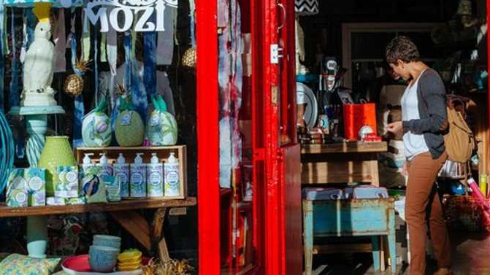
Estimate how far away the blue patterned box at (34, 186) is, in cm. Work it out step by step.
Opposite edges: (35, 167), (36, 206)
True size ≈ 23.5 cm
Apparent size = √((36 − 35)² + (206 − 167)²) = 39 px
Focal length ≈ 880 px
Distance = focal length × true size / apparent size = 880 × 23.5 / 39 = 530.3 cm
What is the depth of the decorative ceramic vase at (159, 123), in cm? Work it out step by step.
Opposite edges: (161, 95), (161, 145)
True size ≈ 32.3 cm
Apparent size = 145 − 95 = 50 px
Distance = focal length × true size / apparent size = 880 × 32.3 / 50 = 568.5 cm
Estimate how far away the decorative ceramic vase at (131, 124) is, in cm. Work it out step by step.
Opposite edges: (127, 95), (126, 146)
True size ≈ 32.6 cm
Apparent size = √((127 − 126)² + (146 − 95)²) = 51 px
Distance = focal length × true size / apparent size = 880 × 32.6 / 51 = 562.5 cm
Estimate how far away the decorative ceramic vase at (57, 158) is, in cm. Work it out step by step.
Opposite edges: (66, 136), (48, 195)
True size ≈ 37.9 cm
Apparent size = √((66 − 48)² + (195 − 136)²) = 62 px
Distance = focal length × true size / apparent size = 880 × 37.9 / 62 = 537.9 cm
